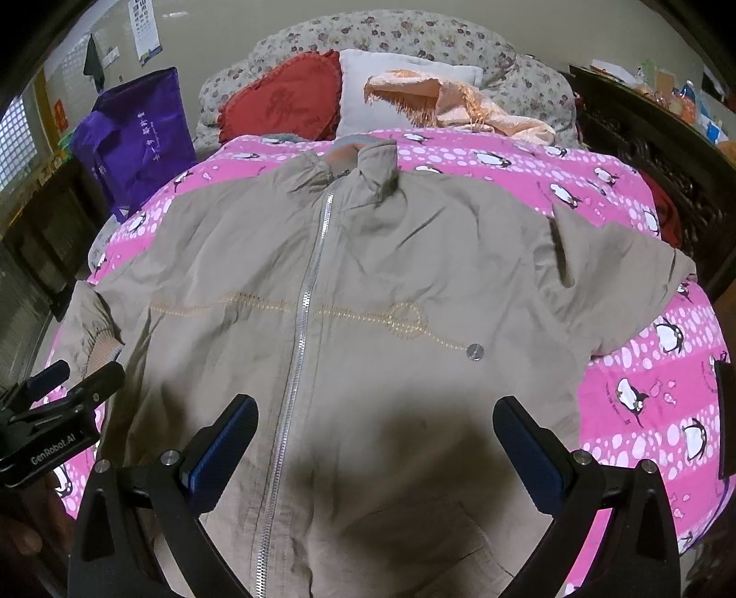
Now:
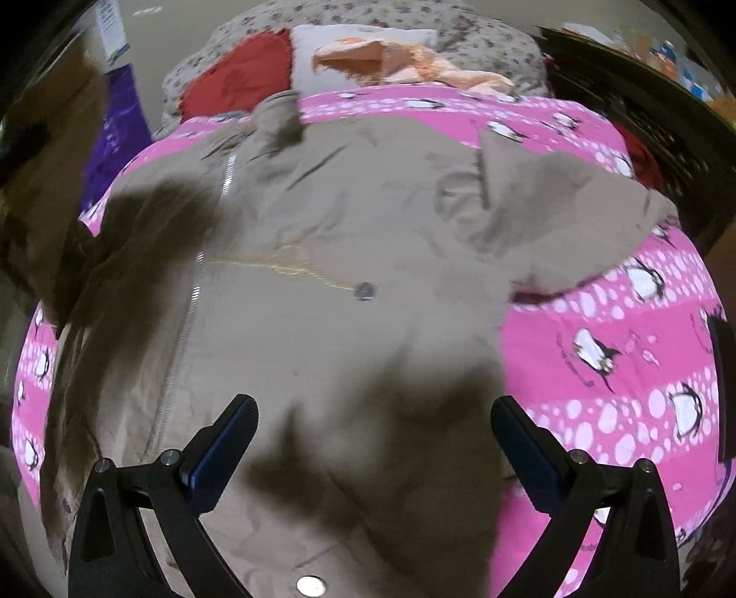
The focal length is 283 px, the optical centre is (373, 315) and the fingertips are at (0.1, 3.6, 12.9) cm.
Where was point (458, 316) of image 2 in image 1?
[547, 375]
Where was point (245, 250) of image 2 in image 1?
[357, 303]
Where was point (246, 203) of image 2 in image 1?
[350, 253]
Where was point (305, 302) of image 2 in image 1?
[424, 360]
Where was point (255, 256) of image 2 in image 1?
[370, 311]
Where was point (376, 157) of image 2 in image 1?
[476, 225]
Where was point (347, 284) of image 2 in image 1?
[460, 344]
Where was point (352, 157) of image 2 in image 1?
[455, 221]
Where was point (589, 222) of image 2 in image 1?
[630, 286]
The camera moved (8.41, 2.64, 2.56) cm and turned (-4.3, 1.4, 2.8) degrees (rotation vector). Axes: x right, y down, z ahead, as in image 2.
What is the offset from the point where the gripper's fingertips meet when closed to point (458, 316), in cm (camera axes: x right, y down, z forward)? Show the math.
In image 1: (547, 375)
Lens distortion: too large to triangulate
Depth ≈ 16.3 cm
Right of the camera = (x − centre x) × depth / focal length = (458 − 373) × 16.3 / 283 = 4.9 cm
Down from the camera = (y − centre y) × depth / focal length = (316 − 315) × 16.3 / 283 = 0.1 cm
Offset = (right, down, depth) − fingertips = (4.9, 0.1, 16.3) − (0.1, 3.6, 12.9) = (4.8, -3.5, 3.4) cm
Between the fingers? no
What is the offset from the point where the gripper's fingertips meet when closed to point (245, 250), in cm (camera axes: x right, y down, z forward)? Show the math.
In image 1: (357, 303)
Lens distortion: too large to triangulate
Depth ≈ 21.2 cm
Right of the camera ≈ -10.5 cm
Down from the camera ≈ -5.4 cm
Offset = (right, down, depth) − fingertips = (-10.5, -5.4, 21.2) − (0.1, 3.6, 12.9) = (-10.6, -9.0, 8.3) cm
Between the fingers? no
